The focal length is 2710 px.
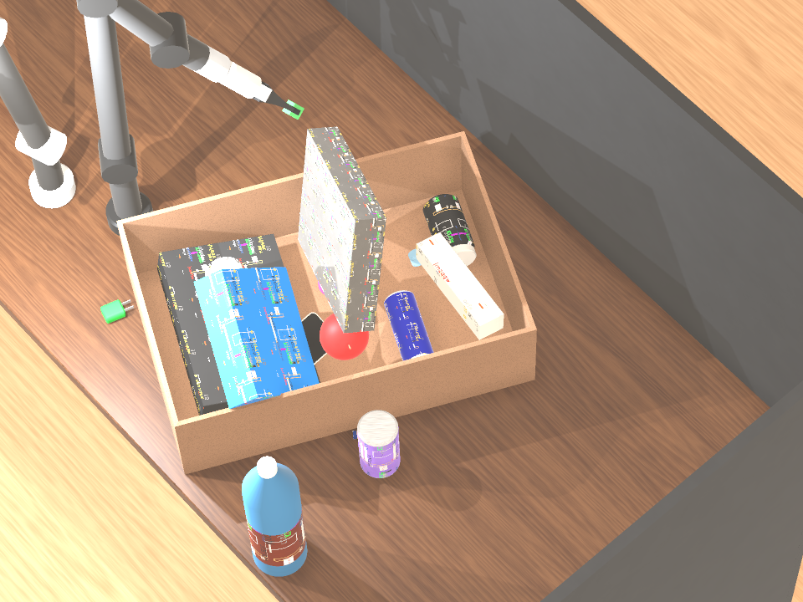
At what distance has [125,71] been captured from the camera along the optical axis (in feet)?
15.832

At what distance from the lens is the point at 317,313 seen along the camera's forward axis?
14.971 feet

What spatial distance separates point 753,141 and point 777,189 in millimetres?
1815

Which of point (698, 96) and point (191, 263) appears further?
point (698, 96)

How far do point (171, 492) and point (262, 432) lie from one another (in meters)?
1.049

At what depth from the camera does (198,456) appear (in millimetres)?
4384

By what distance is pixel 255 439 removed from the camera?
4.388 meters

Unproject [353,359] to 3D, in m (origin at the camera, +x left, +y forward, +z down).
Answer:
(0.080, 4.518, 0.097)

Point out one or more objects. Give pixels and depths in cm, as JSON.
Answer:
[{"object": "box", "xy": [341, 229], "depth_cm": 429.1}, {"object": "plug", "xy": [115, 310], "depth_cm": 455.9}]

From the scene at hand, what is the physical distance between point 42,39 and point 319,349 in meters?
0.869

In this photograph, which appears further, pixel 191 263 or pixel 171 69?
pixel 171 69

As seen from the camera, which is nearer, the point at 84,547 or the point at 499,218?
the point at 499,218

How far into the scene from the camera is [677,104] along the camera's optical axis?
13.284 ft

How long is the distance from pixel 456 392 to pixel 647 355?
1.087ft

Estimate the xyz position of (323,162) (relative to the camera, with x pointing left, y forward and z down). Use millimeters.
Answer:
(126, 4361, -223)

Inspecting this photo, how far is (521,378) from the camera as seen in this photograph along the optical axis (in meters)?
4.475

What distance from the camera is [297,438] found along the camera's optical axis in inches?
174.32

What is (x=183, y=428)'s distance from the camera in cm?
428.8
